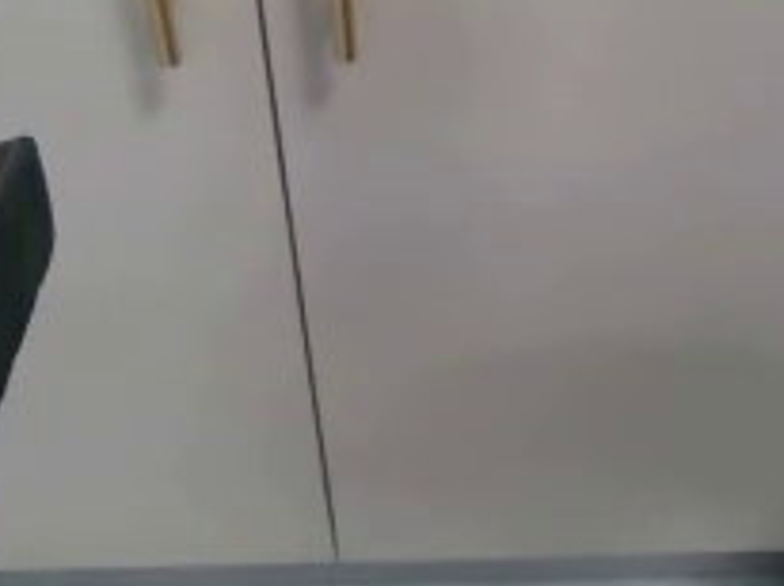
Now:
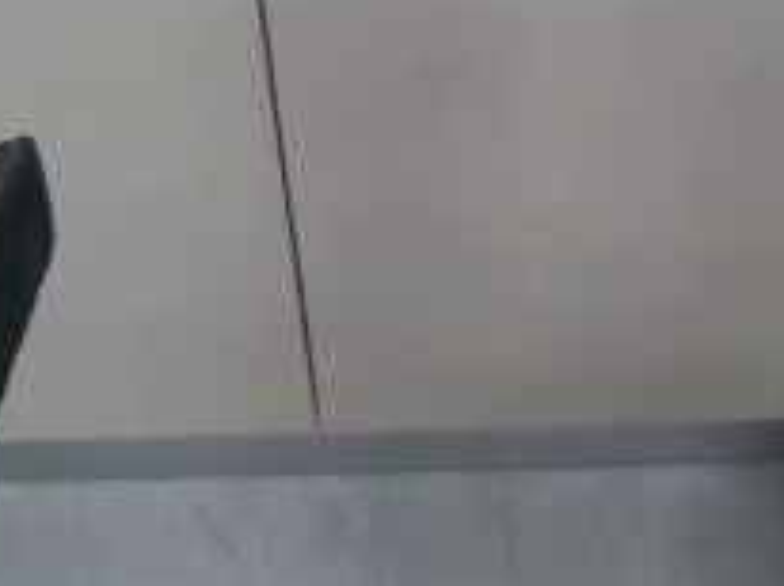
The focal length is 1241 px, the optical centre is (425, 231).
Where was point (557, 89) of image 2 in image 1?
[548, 298]
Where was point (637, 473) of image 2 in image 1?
[622, 585]
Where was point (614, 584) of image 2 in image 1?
out of view
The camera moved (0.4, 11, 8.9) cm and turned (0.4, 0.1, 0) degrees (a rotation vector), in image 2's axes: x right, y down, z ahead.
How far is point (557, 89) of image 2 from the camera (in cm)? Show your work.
In image 1: (548, 298)
Lens distortion: small
With the camera's turn undone = (548, 298) rotated by (-0.4, -0.1, 0) degrees = (546, 307)
Shift in y = 307 - 89 = 218 px
Pixels from centre = 307 - 231 = 76 px
Depth = (focal length * move down - pixels from centre * move ahead) / shift = (1241 * 11 - 76 * 8.9) / 218 = (13651 - 676.4) / 218 = 12974.6 / 218 = 59.5 cm
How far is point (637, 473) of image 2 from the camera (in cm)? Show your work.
In image 1: (622, 585)
Lens distortion: small
With the camera's turn undone = (622, 585) rotated by (-0.4, -0.1, 0) degrees = (620, 594)
Shift in y = 594 - 473 = 121 px
Pixels from centre = 594 - 231 = 363 px
Depth = (focal length * move down - pixels from centre * move ahead) / shift = (1241 * 11 - 363 * 8.9) / 121 = (13651 - 3230.7) / 121 = 10420.3 / 121 = 86.1 cm
